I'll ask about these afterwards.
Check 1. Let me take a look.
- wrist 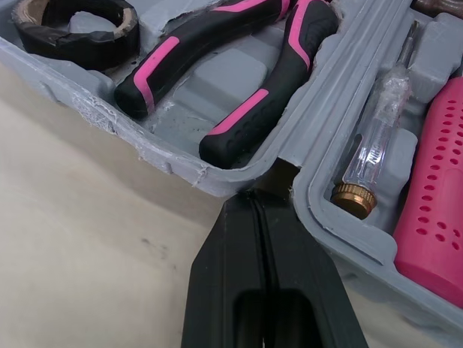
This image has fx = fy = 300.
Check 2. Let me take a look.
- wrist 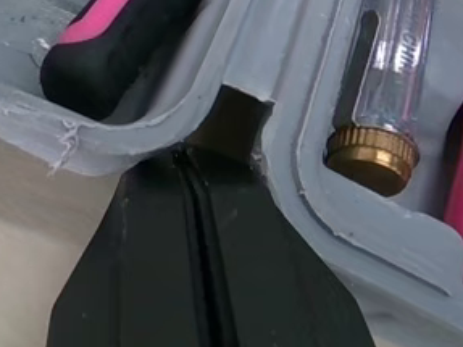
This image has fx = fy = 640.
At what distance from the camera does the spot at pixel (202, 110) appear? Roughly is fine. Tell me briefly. 0.08 metres.
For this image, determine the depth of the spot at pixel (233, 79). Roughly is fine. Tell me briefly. About 0.09 metres.
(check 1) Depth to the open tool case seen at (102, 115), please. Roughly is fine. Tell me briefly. 0.09 metres or so.
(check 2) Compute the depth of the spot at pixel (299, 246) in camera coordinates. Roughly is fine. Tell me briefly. About 0.07 metres from the camera.
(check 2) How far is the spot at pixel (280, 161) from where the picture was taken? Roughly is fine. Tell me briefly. Roughly 0.08 metres from the viewpoint.
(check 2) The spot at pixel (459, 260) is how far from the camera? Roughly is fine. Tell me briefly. Somewhere near 0.09 metres.
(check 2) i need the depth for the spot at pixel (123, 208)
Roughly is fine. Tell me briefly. Estimated at 0.07 metres.
